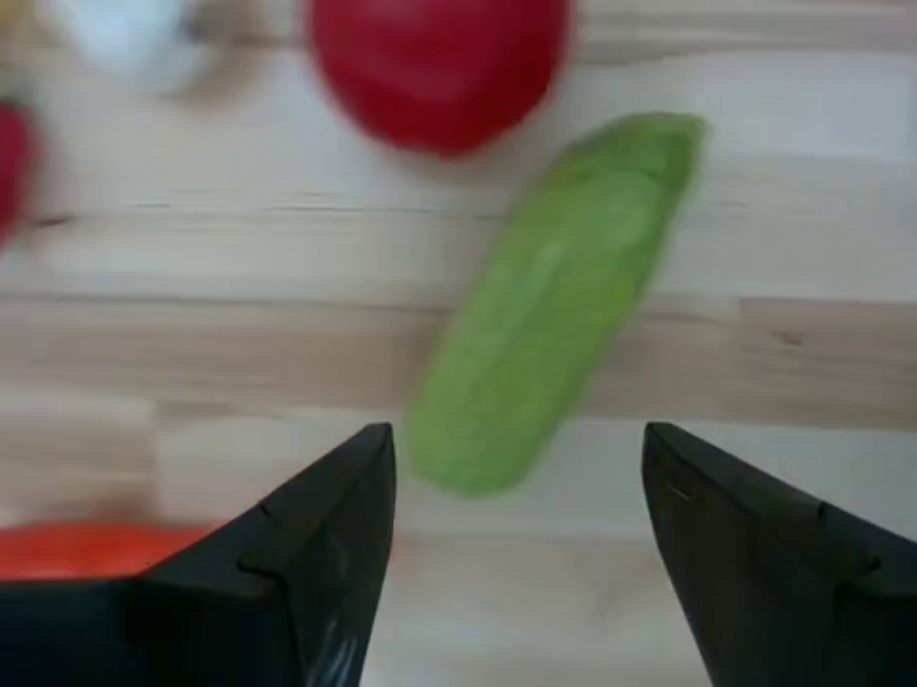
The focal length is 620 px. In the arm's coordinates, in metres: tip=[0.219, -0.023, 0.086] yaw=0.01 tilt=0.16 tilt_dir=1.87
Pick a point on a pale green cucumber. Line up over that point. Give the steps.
Pale green cucumber: at (554, 357)
Where the gripper would land: (512, 374)
Gap right in the picture: about 0.011 m
Gap up in the picture: about 0.005 m
Picture right, in the arm's axes = (cos(yaw), sin(yaw)) = (cos(0.01), sin(0.01)) = (1.000, 0.010)
Picture up, in the arm's axes = (-sin(yaw), cos(yaw)) = (-0.010, 1.000)
Move = gap right * picture right + gap up * picture up = 0.011 * (1.000, 0.010) + 0.005 * (-0.010, 1.000) = (0.011, 0.005) m
Target = tip + move = (0.219, -0.023) + (0.011, 0.005) = (0.230, -0.018) m
Distance to move = sqrt(0.011^2 + 0.005^2) = 0.012 m
Lined up already (within 0.02 m)? 0.012 < 0.02, so yes
